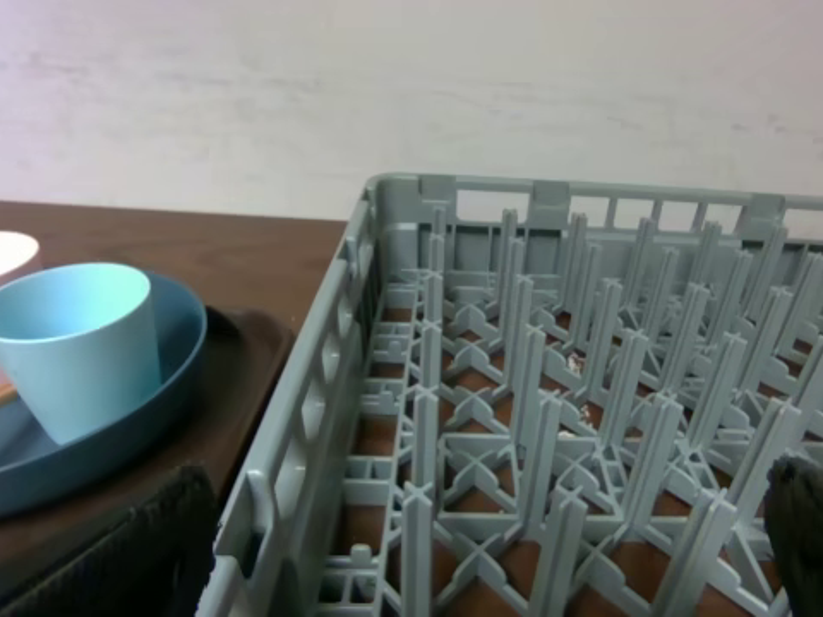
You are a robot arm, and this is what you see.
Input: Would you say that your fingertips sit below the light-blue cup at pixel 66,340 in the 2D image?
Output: Yes.
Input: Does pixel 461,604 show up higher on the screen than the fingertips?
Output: No.
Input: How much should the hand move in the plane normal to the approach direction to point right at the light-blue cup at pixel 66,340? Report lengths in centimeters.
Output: Shift 19.3cm to the left and 5.0cm down.
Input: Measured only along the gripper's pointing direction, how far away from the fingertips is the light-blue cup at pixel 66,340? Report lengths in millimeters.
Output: Looks like 154mm.
